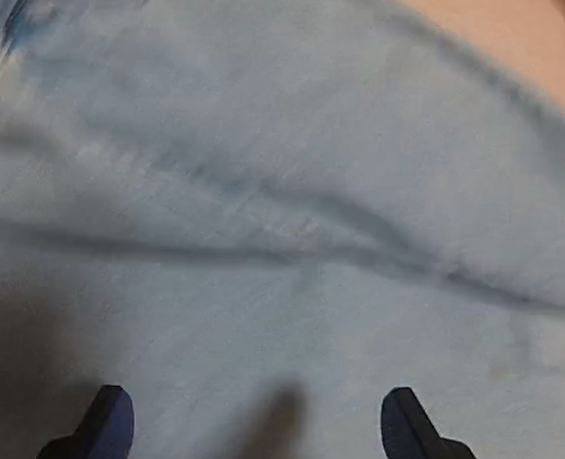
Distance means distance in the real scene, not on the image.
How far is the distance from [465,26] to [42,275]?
31.7 cm

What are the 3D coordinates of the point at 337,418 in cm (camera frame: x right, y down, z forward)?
(1.9, 6.1, 14.7)

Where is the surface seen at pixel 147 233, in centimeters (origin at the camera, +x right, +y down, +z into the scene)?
(-3.9, 0.1, 13.5)

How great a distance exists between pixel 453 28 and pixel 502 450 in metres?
0.263

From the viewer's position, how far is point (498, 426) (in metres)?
0.189

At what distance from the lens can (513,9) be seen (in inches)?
15.42

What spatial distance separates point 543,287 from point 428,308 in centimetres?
9.7

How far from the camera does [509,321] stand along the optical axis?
21.3cm

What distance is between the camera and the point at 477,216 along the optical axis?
0.699ft

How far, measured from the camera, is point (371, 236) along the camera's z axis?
0.584ft

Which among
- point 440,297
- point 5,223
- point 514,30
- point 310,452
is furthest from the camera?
point 514,30

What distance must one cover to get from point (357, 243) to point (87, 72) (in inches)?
4.36

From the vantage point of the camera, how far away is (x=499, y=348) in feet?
0.666

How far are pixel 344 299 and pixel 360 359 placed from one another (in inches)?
0.86

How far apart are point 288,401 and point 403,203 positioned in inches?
3.64

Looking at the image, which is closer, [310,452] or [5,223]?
[5,223]

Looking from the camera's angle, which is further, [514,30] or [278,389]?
[514,30]

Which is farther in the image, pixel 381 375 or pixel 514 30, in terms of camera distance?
pixel 514 30

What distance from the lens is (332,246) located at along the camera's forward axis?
168mm

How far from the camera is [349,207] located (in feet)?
0.560

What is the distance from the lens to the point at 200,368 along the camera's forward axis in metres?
0.130

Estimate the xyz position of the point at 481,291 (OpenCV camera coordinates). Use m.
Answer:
(0.092, 0.027, 0.207)

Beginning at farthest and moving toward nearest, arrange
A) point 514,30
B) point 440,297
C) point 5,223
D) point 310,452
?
1. point 514,30
2. point 440,297
3. point 310,452
4. point 5,223
